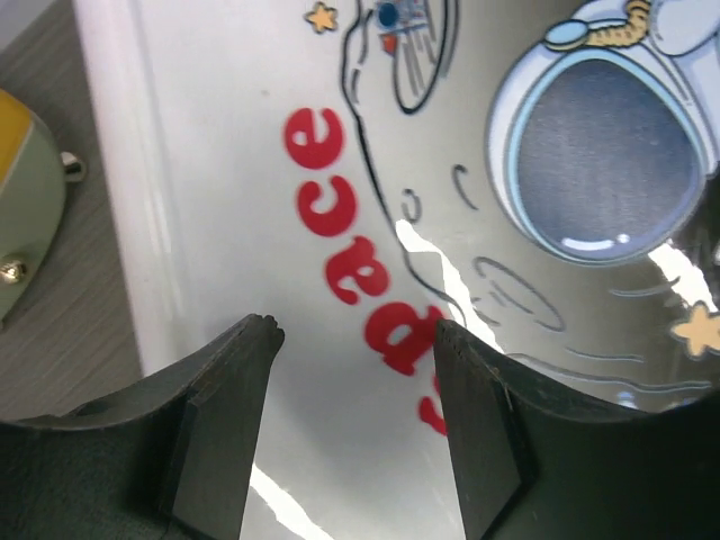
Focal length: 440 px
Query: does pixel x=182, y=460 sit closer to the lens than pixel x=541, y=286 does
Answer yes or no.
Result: yes
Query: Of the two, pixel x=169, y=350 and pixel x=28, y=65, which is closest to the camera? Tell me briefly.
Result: Going with pixel x=169, y=350.
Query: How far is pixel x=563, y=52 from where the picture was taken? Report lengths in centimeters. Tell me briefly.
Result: Maybe 14.0 cm.
